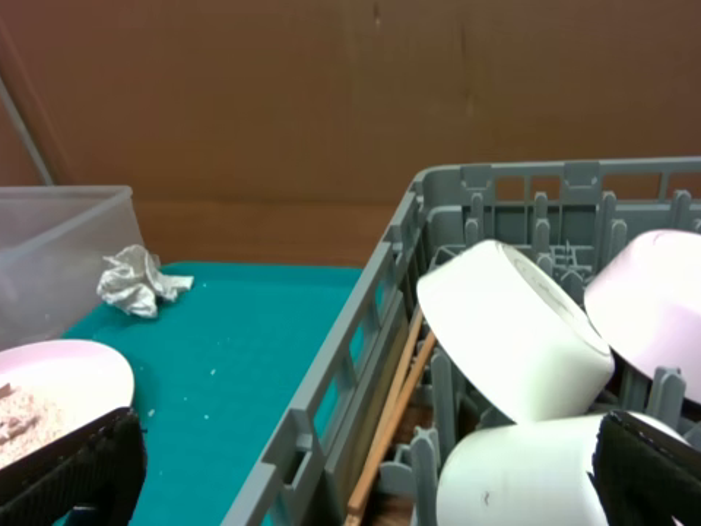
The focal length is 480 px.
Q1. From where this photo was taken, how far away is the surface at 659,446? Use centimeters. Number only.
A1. 7.5

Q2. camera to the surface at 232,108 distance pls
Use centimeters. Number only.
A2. 70.8

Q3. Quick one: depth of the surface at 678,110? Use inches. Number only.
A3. 19.7

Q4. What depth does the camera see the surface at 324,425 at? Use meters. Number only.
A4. 0.261

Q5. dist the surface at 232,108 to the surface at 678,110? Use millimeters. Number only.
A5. 575

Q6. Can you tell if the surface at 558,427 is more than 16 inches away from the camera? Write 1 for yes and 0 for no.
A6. 0

